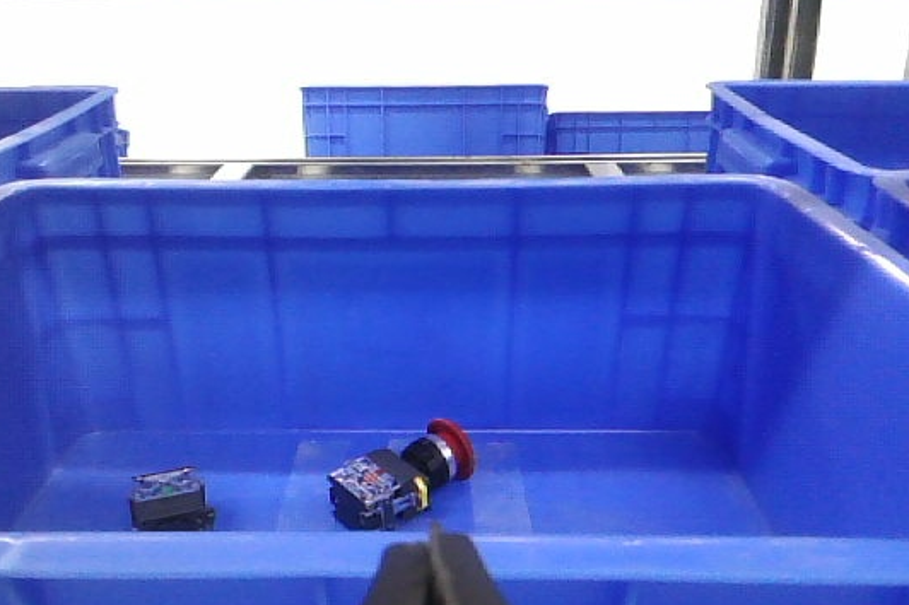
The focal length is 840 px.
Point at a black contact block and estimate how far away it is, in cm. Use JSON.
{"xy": [171, 496], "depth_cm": 42.7}
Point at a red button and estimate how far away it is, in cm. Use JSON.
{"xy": [405, 469], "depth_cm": 45.4}
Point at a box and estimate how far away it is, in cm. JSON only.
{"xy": [248, 559], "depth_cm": 18.3}
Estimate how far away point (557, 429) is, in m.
0.53
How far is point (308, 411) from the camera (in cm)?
52.6
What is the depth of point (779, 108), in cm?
76.5
